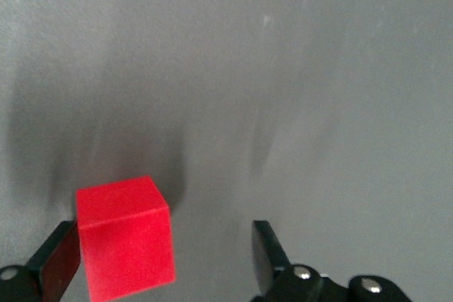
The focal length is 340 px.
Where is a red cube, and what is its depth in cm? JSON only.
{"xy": [123, 215], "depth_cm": 12.0}
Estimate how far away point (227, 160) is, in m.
0.171
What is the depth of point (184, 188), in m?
0.166
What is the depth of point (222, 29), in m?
0.157
